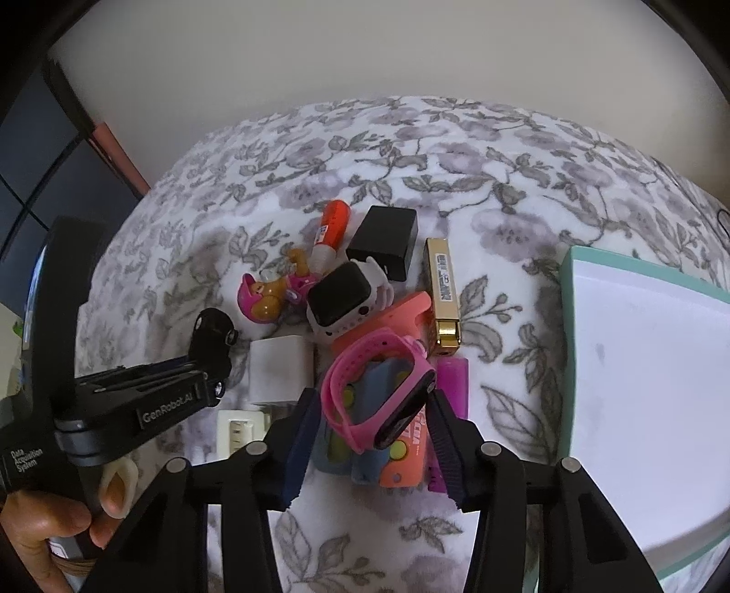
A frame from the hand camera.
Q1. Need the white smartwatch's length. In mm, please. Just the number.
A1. 53

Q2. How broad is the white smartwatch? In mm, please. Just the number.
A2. 35

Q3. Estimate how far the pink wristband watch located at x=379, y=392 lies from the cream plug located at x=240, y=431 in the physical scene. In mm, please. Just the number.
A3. 94

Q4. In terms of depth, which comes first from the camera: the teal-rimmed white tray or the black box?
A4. teal-rimmed white tray

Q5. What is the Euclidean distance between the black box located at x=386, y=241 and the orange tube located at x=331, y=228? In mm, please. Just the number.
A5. 56

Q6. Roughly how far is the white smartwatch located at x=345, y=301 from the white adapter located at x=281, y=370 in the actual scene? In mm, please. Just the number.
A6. 60

